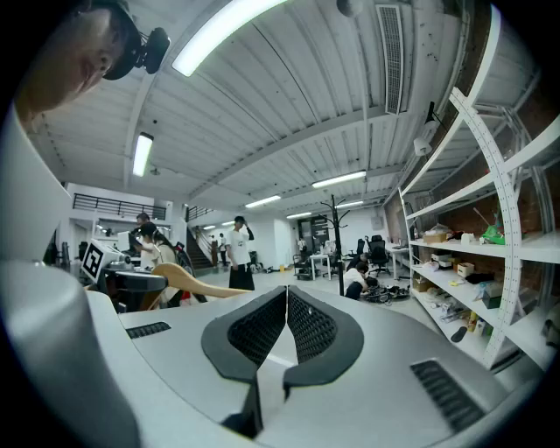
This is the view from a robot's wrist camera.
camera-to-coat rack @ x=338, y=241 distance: 1.4 m.
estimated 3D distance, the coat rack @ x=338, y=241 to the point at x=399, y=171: 3.1 m.
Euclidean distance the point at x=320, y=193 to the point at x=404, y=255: 3.5 m.
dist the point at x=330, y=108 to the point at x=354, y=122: 0.4 m.
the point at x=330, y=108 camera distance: 1.4 m.
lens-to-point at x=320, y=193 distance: 4.7 m.
